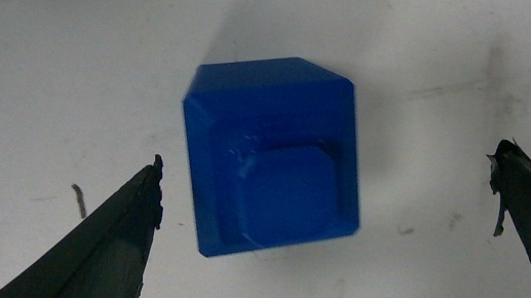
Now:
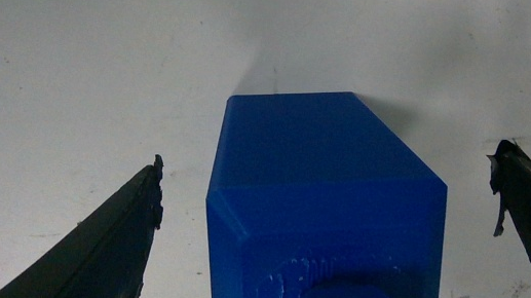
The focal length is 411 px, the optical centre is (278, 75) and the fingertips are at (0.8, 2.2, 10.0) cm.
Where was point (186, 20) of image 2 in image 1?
[158, 4]
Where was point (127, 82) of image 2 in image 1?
[112, 59]
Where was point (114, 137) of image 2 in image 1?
[102, 106]
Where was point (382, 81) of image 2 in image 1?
[322, 47]
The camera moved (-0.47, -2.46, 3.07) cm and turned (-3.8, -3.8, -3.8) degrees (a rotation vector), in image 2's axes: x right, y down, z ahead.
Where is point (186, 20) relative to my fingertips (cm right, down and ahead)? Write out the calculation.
Same point in image 1: (158, 4)
Lens distortion: small
Without the rotation = (158, 4) rotated by (3.8, 3.8, 3.8) degrees = (191, -30)
Shift in y = -30 - 20 = -50 px
Pixels from centre = -30 - 75 = -105 px
Depth = (focal length × move down - pixels from centre × move ahead) / shift = (411 × (-2.46) - (-105) × 3.07) / (-50) = (-1011.06 - (-322.35)) / (-50) = -688.71 / (-50) = 13.8 cm
Right of the camera = (x - centre x) × depth / focal length = (186 - 278) × 13.8 / 411 = -3.1 cm
Down from the camera = (y - centre y) × depth / focal length = (20 - 75) × 13.8 / 411 = -1.8 cm
Offset = (right, down, depth) - fingertips = (-3.1, -1.8, 13.8) - (0.8, 2.2, 10.0) = (-3.9, -4.0, 3.8) cm
Between the fingers? no
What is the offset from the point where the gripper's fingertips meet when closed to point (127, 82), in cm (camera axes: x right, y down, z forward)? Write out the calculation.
Same point in image 1: (112, 59)
Lens distortion: small
Without the rotation = (112, 59) rotated by (3.8, 3.8, 3.8) degrees = (144, 22)
Shift in y = 22 - 82 = -60 px
Pixels from centre = 22 - 75 = -53 px
Depth = (focal length × move down - pixels from centre × move ahead) / shift = (411 × (-2.46) - (-53) × 3.07) / (-60) = (-1011.06 - (-162.71)) / (-60) = -848.35 / (-60) = 14.1 cm
Right of the camera = (x - centre x) × depth / focal length = (127 - 278) × 14.1 / 411 = -5.2 cm
Down from the camera = (y - centre y) × depth / focal length = (82 - 75) × 14.1 / 411 = 0.2 cm
Offset = (right, down, depth) - fingertips = (-5.2, 0.2, 14.1) - (0.8, 2.2, 10.0) = (-6.0, -2.0, 4.1) cm
Between the fingers? no
